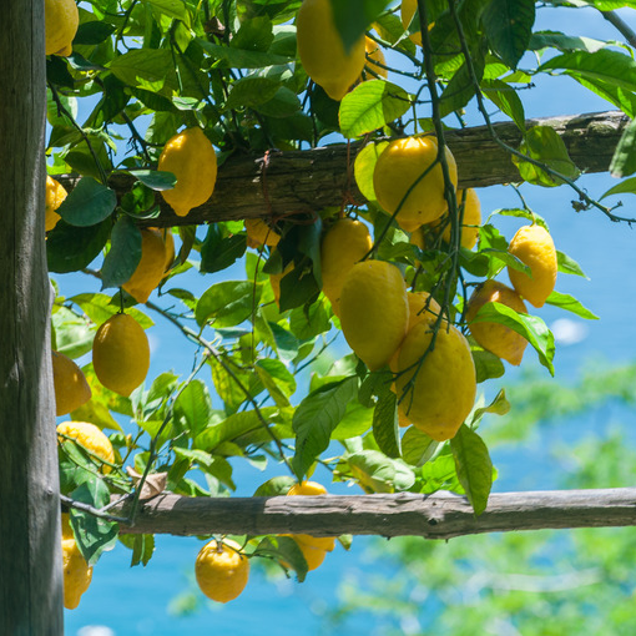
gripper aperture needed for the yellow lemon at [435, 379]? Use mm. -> ~67 mm.
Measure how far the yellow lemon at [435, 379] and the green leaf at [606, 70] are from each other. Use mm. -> ~354 mm.
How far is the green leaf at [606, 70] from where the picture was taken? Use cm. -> ~128.7 cm.
